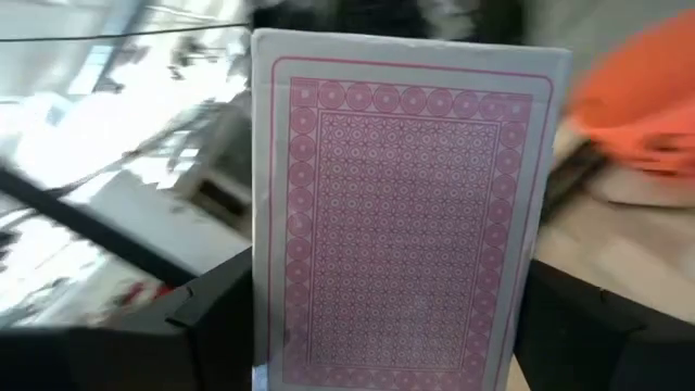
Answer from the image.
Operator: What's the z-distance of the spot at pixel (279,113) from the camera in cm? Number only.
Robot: 7.2
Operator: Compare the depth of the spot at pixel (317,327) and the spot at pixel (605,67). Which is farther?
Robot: spot at pixel (605,67)
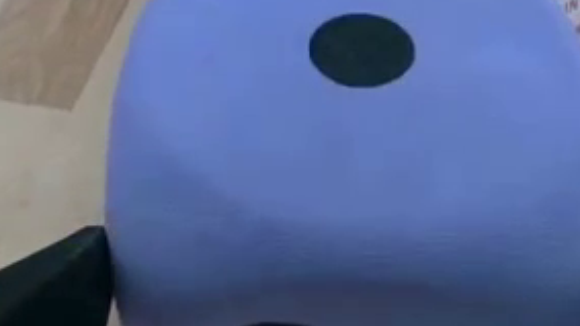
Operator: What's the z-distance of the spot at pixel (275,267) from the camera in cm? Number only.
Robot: 9.0
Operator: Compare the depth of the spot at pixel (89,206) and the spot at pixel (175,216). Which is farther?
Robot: spot at pixel (89,206)
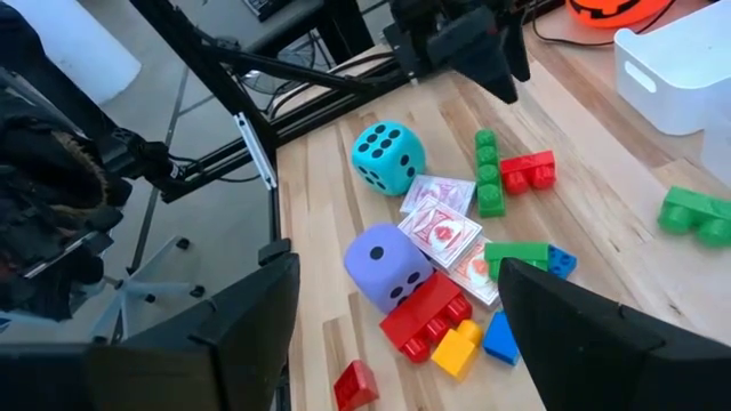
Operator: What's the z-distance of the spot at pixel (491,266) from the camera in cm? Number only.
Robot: 39.8
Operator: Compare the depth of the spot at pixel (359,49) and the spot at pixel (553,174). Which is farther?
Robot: spot at pixel (359,49)
